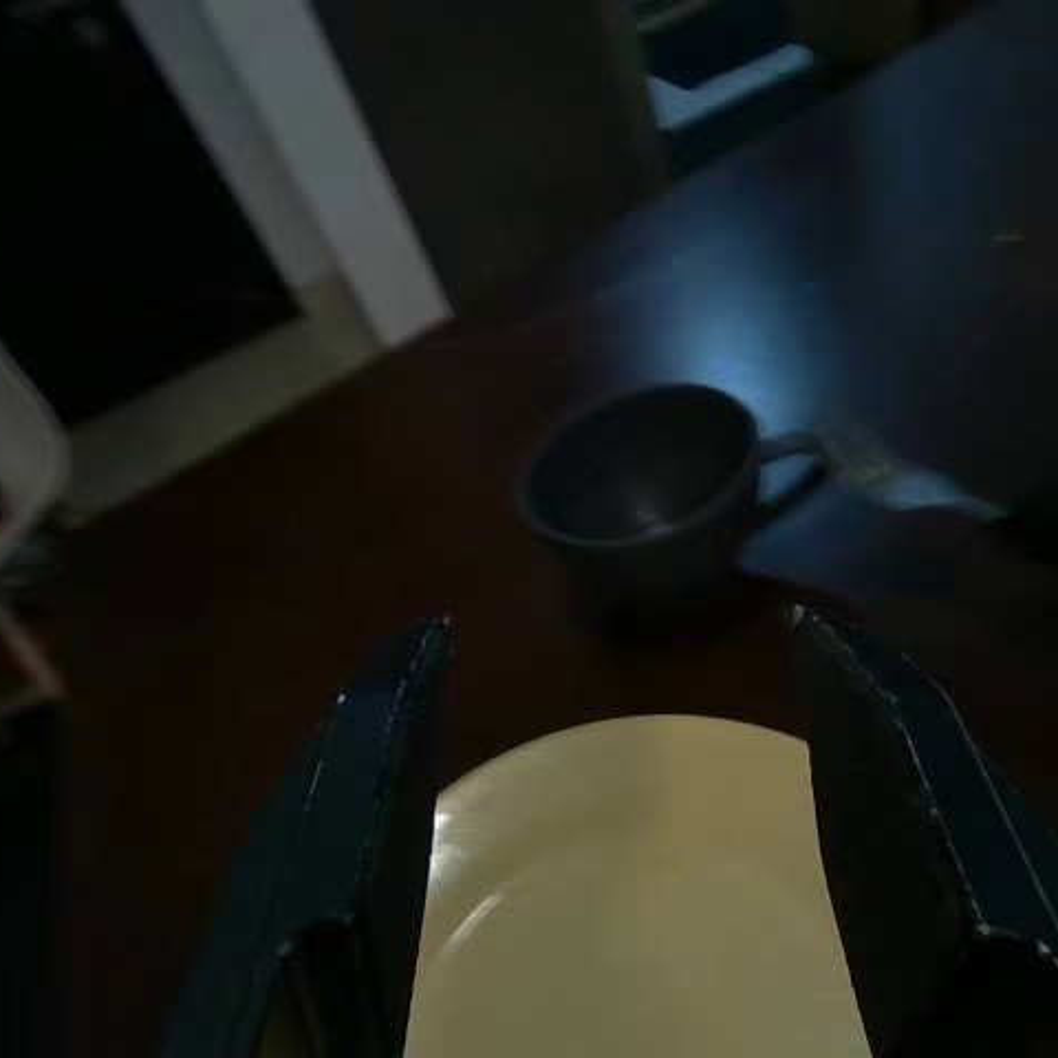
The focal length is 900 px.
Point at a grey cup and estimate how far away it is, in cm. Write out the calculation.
Pixel: (646, 477)
Opposite edges: (573, 565), (742, 403)
Size in pixels = sqrt((742 - 573)**2 + (565 - 403)**2) = 234 px
Real size ~ 8.9 cm
Depth = focal length * real size / size in pixels = 900 * 8.9 / 234 = 34.2 cm
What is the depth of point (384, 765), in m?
0.08
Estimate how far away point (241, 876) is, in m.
0.07
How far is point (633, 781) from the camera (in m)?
0.30
